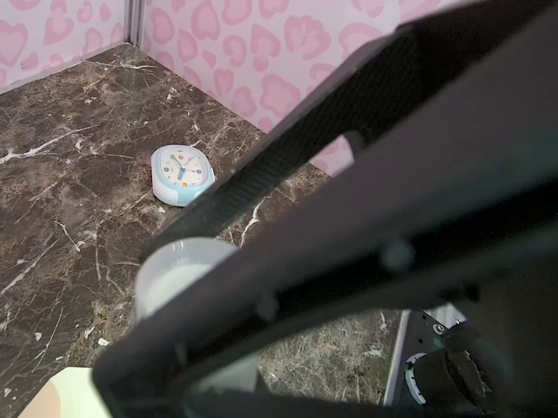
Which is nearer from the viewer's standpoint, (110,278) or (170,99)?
(110,278)

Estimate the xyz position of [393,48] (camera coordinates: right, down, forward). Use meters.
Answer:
(0.023, -0.033, 0.077)

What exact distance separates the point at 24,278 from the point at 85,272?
0.07m

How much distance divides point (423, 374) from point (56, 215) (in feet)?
1.61

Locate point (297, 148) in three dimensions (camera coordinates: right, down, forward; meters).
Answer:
(0.003, -0.013, 0.078)

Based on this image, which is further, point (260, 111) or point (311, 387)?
point (260, 111)

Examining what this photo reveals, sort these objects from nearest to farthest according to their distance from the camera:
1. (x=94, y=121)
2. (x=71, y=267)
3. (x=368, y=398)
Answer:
1. (x=71, y=267)
2. (x=368, y=398)
3. (x=94, y=121)

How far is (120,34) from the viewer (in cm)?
67.0

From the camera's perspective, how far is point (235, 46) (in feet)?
2.12

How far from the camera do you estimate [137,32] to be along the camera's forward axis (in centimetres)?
67.7

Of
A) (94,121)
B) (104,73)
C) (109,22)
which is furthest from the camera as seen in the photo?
(109,22)

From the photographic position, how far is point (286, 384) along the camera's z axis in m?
0.39

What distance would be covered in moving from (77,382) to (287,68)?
59.1cm

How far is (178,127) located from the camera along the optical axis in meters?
0.56

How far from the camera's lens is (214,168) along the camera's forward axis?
53.8 centimetres

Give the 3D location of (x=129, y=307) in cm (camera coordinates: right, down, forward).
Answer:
(-17.7, 11.1, 34.9)

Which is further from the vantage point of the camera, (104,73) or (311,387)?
(104,73)

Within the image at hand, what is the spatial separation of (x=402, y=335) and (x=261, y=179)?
48.4cm

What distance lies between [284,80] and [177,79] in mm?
223

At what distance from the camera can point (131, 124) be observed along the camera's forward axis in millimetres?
519

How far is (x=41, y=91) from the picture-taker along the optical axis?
0.47 meters

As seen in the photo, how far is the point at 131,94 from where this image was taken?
56.4 centimetres

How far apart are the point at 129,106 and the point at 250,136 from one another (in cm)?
23.8
